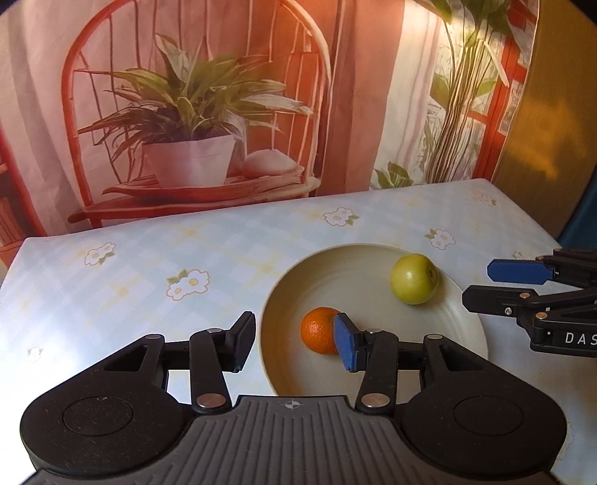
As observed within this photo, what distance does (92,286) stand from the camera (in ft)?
0.817

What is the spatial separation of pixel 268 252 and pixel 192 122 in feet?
0.739

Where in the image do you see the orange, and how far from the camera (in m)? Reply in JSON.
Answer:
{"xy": [316, 330], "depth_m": 0.197}

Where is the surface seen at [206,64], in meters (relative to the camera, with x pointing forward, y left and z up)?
(0.297, 0.115, 0.249)

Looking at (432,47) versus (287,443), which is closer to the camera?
(287,443)

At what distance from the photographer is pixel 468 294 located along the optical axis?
0.161 meters

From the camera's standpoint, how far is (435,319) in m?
0.237

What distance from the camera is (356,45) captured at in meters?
0.324

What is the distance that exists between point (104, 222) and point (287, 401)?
50.5cm

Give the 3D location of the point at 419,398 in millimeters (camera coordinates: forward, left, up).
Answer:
(57, -31, -36)

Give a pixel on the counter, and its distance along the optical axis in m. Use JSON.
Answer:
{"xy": [149, 261], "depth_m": 0.281}

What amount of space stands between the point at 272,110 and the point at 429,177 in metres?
0.382

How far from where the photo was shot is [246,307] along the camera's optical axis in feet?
0.814

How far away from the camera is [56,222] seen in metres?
0.370

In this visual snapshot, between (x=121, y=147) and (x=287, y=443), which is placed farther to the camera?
(x=121, y=147)

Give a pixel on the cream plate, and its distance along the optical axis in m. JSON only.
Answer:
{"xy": [283, 298], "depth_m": 0.231}

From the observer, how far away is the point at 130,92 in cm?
29.0

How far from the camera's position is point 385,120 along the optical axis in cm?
43.7

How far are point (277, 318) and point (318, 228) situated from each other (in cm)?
14.9

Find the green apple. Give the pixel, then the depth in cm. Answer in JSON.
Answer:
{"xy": [413, 278], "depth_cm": 22.9}

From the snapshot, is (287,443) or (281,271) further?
(281,271)
